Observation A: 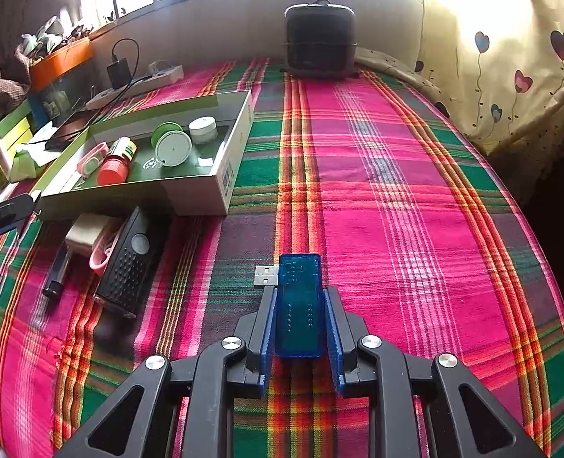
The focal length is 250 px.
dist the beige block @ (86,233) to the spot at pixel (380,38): 25.2 in
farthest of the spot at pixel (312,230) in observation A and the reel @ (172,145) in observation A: the reel @ (172,145) in observation A
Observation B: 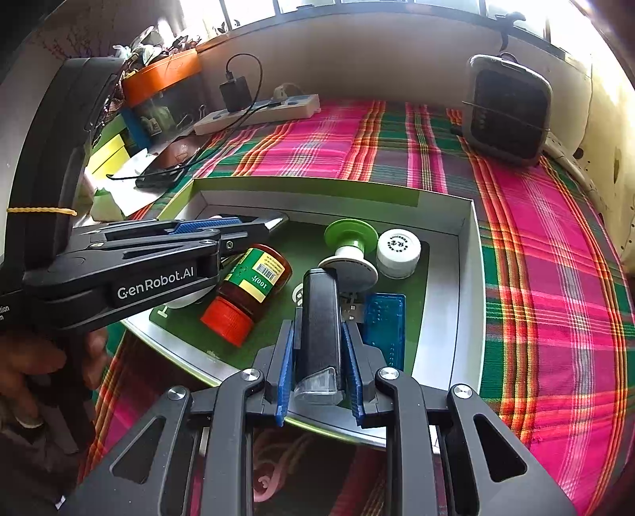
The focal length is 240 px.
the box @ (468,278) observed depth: 4.8 in
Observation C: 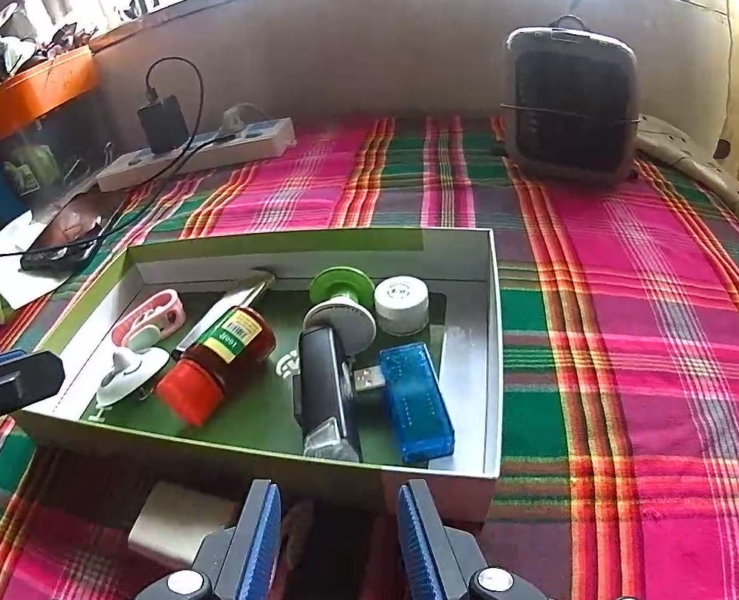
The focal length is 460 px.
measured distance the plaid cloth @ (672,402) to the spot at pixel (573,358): 2.2 in
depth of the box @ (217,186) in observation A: 6.0 in
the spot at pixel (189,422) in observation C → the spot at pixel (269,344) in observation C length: 2.1 in
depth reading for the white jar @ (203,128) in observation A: 8.7 in
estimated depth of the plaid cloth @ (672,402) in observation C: 7.2 in
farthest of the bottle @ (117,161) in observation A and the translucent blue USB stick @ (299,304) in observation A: the bottle
